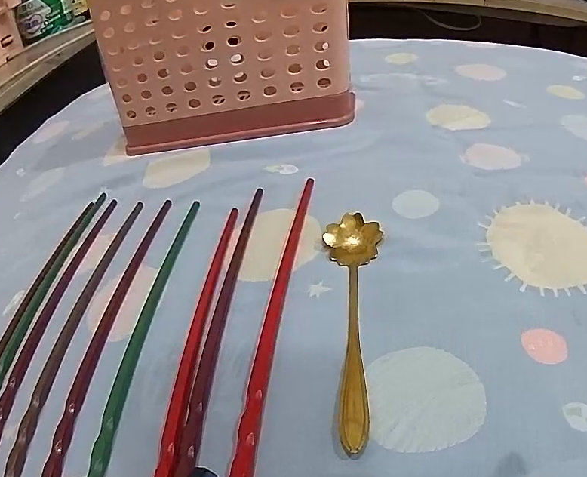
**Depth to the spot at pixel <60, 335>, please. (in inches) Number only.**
8.9

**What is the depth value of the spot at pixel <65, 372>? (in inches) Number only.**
8.1

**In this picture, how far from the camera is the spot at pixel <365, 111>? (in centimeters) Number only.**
34.8

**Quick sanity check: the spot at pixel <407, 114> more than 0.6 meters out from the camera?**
no

